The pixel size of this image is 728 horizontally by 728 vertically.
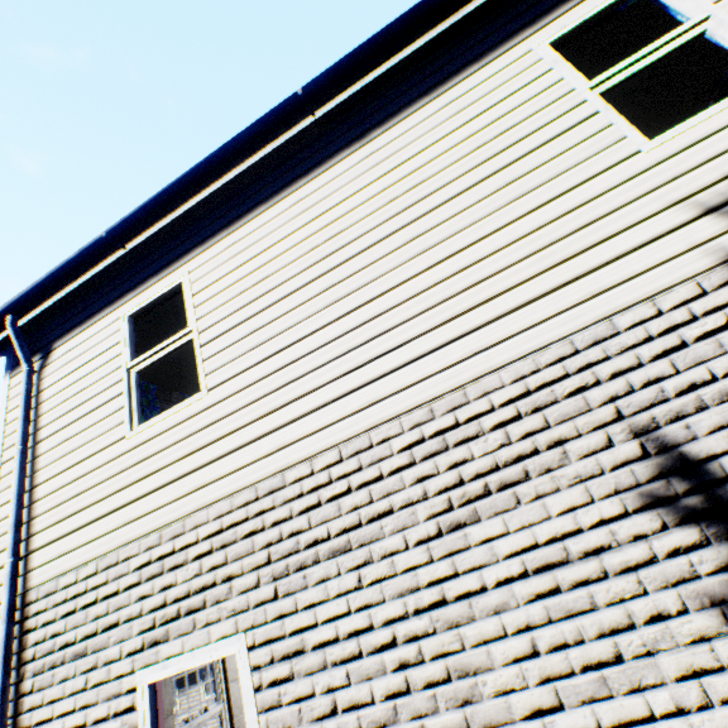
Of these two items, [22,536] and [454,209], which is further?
[22,536]

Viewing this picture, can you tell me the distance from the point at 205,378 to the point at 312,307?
1.25 m

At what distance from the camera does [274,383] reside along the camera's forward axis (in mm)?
3499

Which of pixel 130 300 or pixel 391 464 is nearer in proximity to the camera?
pixel 391 464

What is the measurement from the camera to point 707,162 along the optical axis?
267 cm

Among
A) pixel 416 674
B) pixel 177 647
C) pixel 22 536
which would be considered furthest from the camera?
pixel 22 536

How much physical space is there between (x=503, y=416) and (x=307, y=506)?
5.09ft

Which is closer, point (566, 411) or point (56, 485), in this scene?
point (566, 411)

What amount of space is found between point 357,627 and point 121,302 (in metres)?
4.29

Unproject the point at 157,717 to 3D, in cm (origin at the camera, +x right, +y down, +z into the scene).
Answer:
(-155, 264, 310)

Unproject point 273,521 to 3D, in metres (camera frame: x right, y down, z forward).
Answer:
(-0.69, 1.19, 3.11)

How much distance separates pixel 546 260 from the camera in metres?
2.89

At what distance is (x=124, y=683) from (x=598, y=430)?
392 cm

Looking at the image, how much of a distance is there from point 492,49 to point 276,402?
3808 millimetres

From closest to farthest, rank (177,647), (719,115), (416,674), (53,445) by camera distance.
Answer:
(416,674) < (719,115) < (177,647) < (53,445)

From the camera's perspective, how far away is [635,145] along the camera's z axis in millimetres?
2892

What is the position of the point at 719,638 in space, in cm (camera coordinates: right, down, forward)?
(169, 130, 201)

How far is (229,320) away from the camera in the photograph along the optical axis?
13.0 ft

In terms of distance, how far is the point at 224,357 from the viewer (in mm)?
3831

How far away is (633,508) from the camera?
7.48ft

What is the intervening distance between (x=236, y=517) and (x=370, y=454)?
1.23 m

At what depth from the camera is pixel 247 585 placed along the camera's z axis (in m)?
3.03

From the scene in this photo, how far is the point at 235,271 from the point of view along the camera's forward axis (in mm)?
4141
